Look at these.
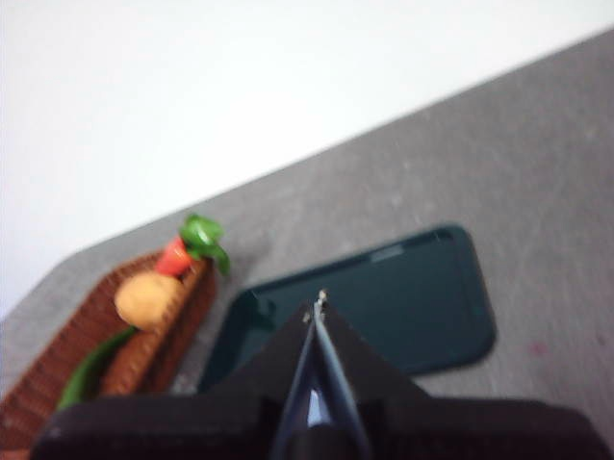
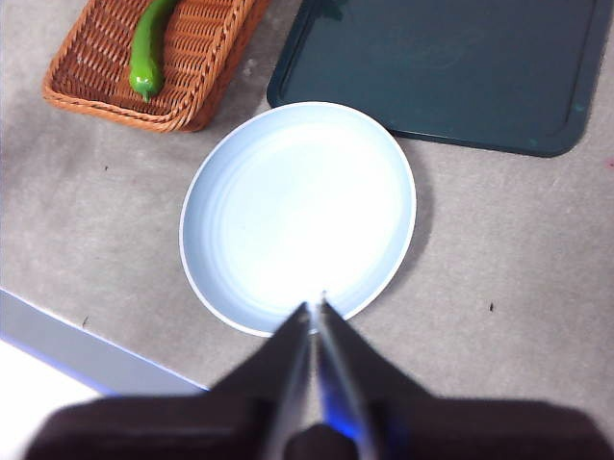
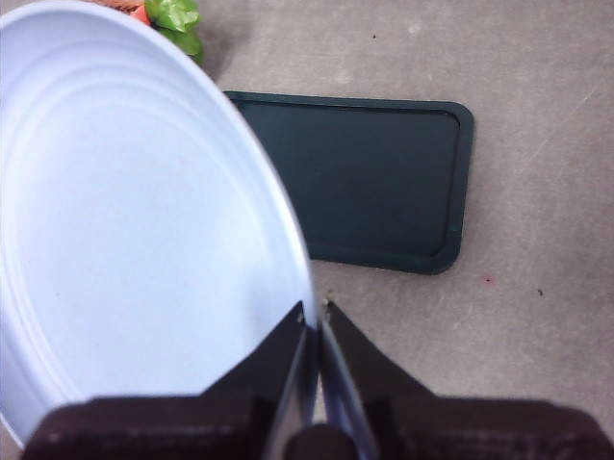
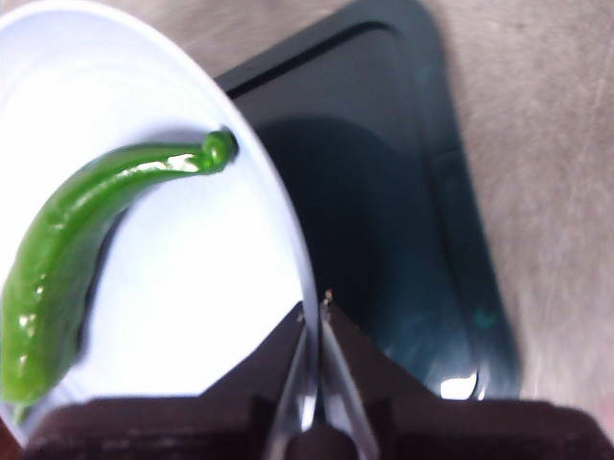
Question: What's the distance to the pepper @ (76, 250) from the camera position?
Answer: 16.9 cm.

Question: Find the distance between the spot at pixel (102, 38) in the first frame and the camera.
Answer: 73.3 cm.

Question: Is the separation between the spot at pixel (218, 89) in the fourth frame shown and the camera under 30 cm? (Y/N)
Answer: Y.

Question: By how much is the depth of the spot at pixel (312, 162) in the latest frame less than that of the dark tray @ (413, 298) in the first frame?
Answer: 18.7 cm.

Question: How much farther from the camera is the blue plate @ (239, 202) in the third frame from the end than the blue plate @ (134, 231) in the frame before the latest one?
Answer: 21.7 cm.

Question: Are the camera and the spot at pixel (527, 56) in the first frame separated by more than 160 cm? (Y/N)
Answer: N.

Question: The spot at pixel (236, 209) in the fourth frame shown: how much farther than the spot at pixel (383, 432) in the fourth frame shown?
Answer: 8.3 cm.

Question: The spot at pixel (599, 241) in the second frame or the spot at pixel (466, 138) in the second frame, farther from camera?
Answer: The spot at pixel (466, 138) in the second frame.

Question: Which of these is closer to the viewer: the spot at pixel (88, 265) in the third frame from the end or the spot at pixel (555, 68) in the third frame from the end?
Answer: The spot at pixel (555, 68) in the third frame from the end.

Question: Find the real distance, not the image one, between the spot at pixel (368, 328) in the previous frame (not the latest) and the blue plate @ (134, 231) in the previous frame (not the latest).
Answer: 22.0 cm.

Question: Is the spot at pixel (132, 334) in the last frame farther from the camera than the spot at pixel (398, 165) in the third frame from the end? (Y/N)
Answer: N.

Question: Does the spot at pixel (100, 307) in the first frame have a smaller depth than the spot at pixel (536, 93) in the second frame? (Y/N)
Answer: N.

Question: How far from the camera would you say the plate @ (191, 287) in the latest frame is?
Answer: 16.6 cm.

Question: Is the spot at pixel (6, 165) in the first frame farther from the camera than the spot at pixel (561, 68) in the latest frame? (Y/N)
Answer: Y.

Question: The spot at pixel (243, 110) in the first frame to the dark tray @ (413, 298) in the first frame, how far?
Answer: 51.9 cm.

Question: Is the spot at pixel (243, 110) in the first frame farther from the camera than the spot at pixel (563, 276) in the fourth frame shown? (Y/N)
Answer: Y.

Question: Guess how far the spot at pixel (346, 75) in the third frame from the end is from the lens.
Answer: 39.0 cm.

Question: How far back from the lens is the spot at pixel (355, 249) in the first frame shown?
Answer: 48.0 cm.

